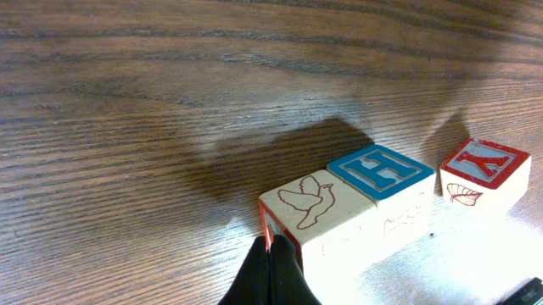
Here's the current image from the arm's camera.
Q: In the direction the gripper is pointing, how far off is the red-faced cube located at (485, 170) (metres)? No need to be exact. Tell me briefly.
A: 0.06 metres more.
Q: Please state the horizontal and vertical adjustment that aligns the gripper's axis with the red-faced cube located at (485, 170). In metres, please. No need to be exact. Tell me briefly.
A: Jog 0.11 metres right and 0.00 metres up.
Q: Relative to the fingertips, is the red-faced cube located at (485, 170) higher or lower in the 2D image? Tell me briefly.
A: In the 2D image, the red-faced cube located at (485, 170) appears higher than the fingertips.
